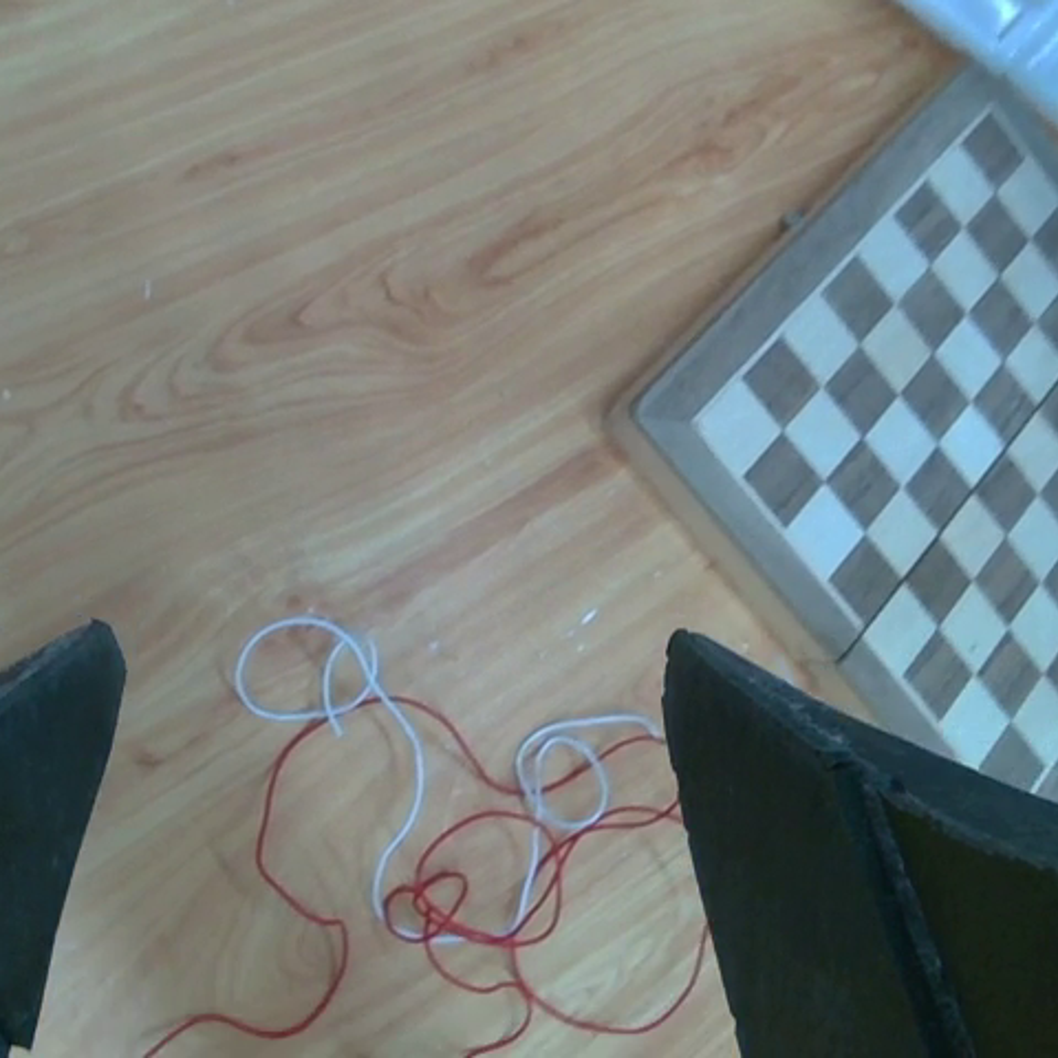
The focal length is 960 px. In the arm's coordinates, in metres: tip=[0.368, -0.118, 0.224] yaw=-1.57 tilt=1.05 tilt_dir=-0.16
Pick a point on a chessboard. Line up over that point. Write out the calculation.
Chessboard: at (940, 435)
Going straight down, the gripper lands at: (234, 660)
Error right in the picture ~ 0.316 m
Error up in the picture ~ 0.106 m
Picture right, in the arm's axes = (cos(yaw), sin(yaw)) = (cos(-1.57), sin(-1.57)) = (0.001, -1.000)
Picture up, in the arm's axes = (-sin(yaw), cos(yaw)) = (1.000, 0.001)
Move = error right * picture right + error up * picture up = 0.316 * (0.001, -1.000) + 0.106 * (1.000, 0.001) = (0.106, -0.316) m
Target = tip + move = (0.368, -0.118) + (0.106, -0.316) = (0.474, -0.434) m
Distance to move = sqrt(0.106**2 + (-0.316)**2) = 0.333 m
Lined up already (within 0.02 m)? 0.333 >= 0.02, so no
